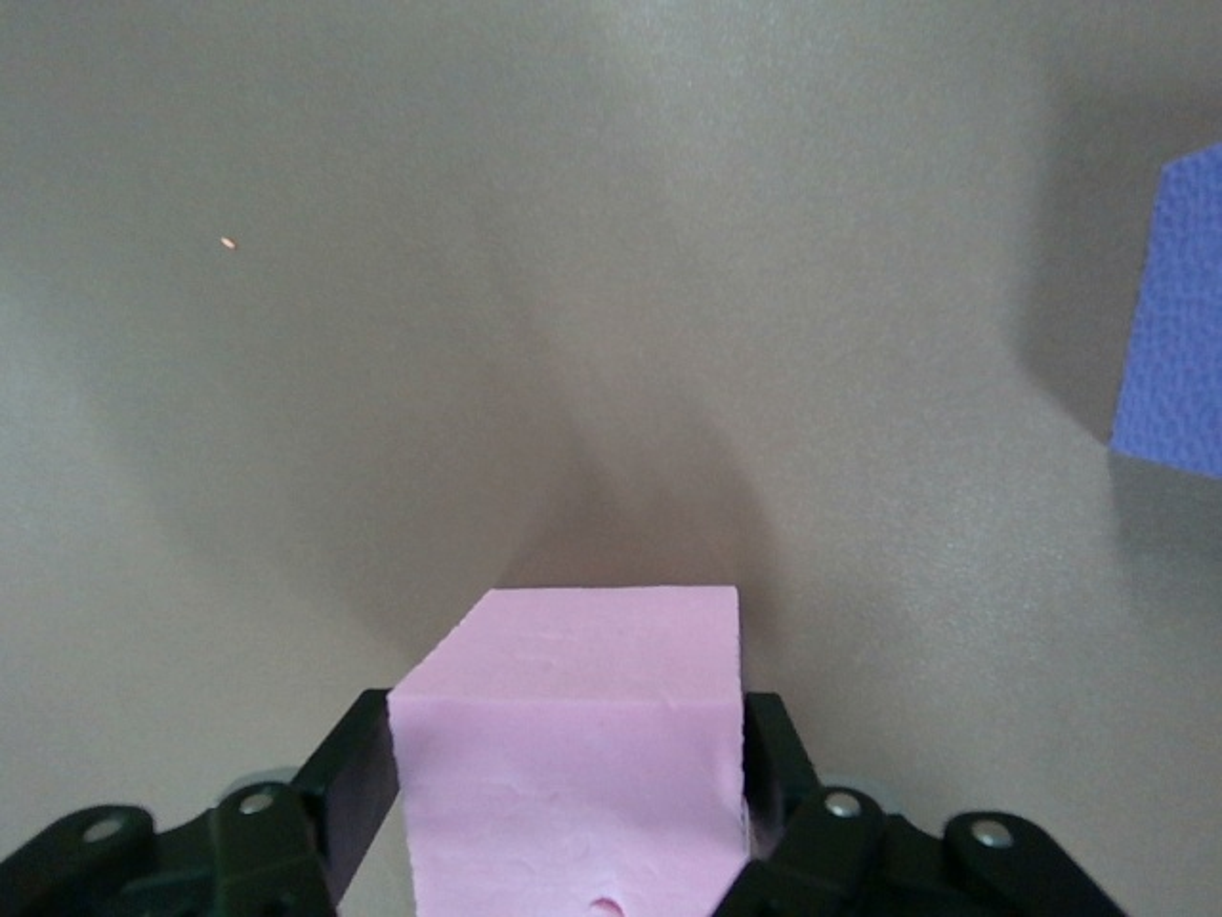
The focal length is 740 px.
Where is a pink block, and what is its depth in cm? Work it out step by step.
Pixel: (573, 765)
Edge pixels: (396, 756), (742, 750)
Apparent size = √((742 − 396)² + (756 − 750)²) = 346 px
Real size ≈ 5.9 cm
Distance = focal length × real size ÷ apparent size = 740 × 5.9 ÷ 346 = 12.6 cm
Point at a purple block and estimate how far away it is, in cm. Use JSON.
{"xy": [1175, 323], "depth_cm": 14.4}
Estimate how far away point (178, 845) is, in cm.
10.7
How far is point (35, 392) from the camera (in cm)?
19.6
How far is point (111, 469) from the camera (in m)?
0.197
